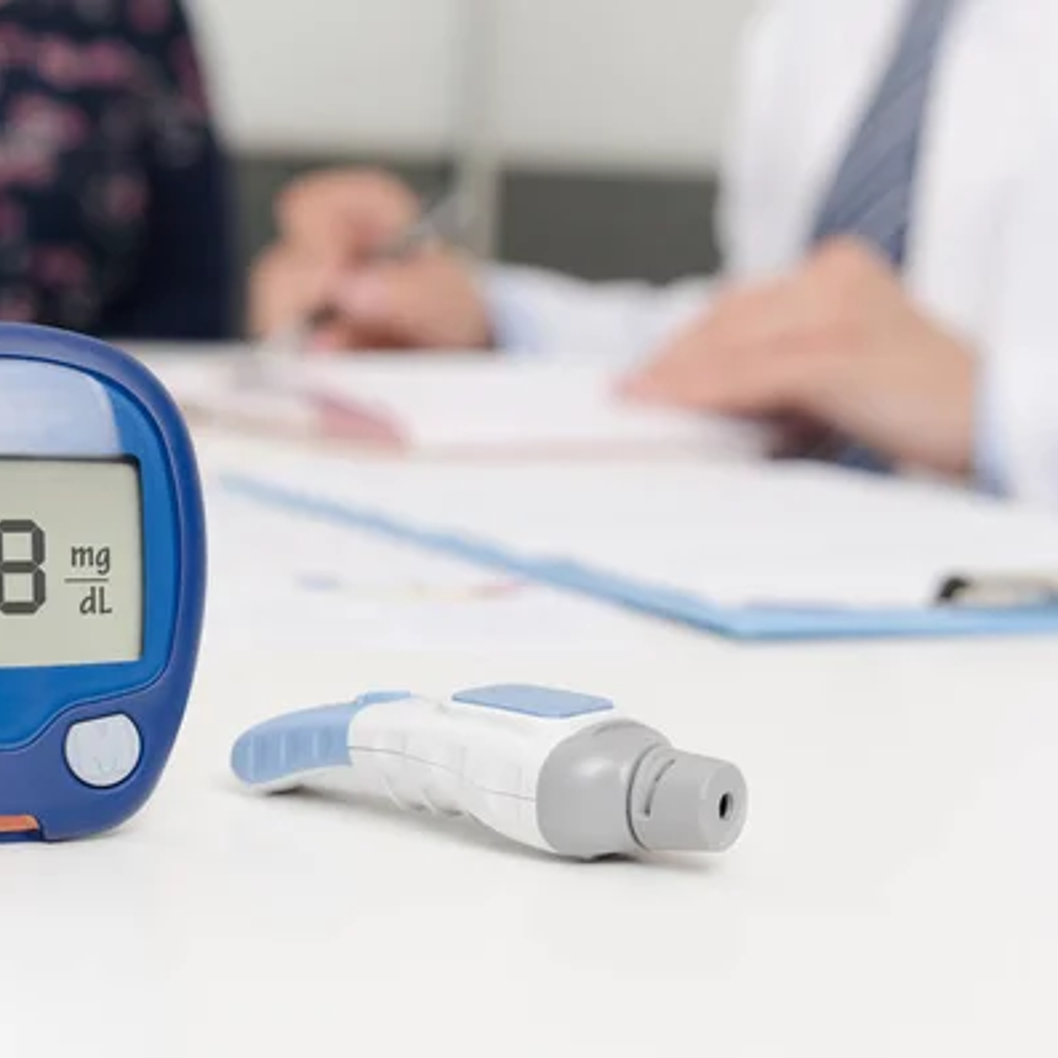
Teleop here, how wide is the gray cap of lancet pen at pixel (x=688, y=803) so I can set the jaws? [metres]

roughly 0.017 m

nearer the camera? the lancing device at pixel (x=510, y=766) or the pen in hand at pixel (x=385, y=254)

the lancing device

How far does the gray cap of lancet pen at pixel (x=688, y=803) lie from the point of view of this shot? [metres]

roughly 0.544 m

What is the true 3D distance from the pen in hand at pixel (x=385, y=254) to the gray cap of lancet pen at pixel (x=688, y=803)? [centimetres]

roughly 107.2 cm

